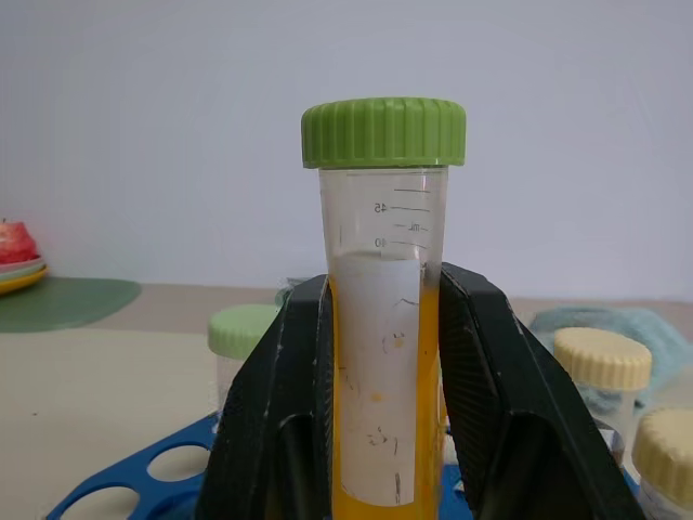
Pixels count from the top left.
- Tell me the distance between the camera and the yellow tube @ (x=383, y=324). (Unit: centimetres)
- Looks like 8.7 cm.
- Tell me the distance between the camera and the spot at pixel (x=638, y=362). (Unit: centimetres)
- Looks like 15.6 cm.
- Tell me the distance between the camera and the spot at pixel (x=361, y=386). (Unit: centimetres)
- Looks like 9.1 cm.
